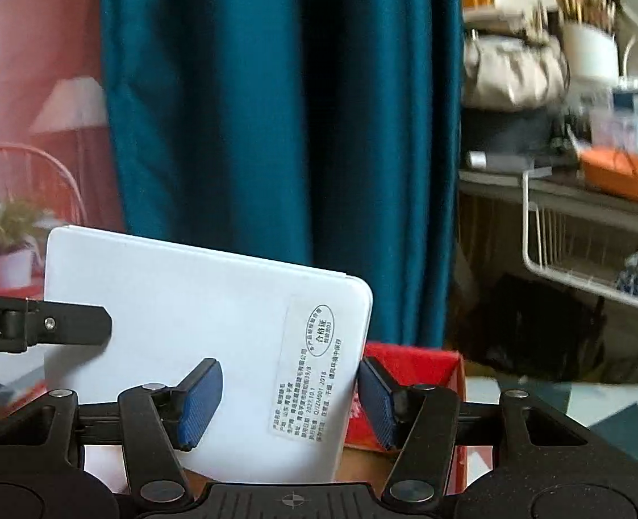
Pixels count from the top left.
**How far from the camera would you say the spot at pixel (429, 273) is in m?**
0.554

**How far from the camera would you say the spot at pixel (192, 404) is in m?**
0.101

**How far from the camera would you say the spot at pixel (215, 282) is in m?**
0.153

